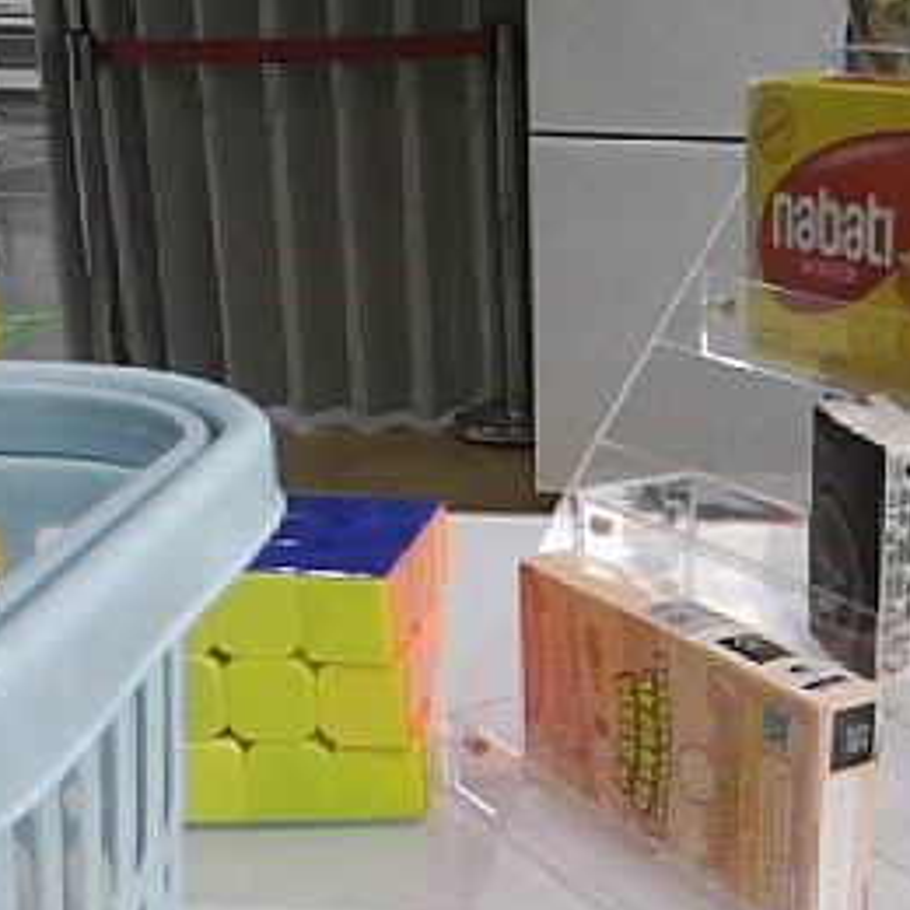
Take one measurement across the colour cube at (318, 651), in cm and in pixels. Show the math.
Real span ≈ 11.4 cm
Endpoints: (318, 495), (318, 817)
Span in the image = 817 - 495 = 322 px
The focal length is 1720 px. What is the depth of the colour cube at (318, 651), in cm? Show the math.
Depth = focal length · real span / span in the image = 1720 · 11.4 / 322 = 60.9 cm
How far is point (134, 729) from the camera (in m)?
0.32
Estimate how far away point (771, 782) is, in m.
0.48
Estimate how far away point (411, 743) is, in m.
0.57
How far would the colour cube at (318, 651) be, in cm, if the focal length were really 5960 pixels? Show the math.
Depth = focal length · real span / span in the image = 5960 · 11.4 / 322 = 211.0 cm
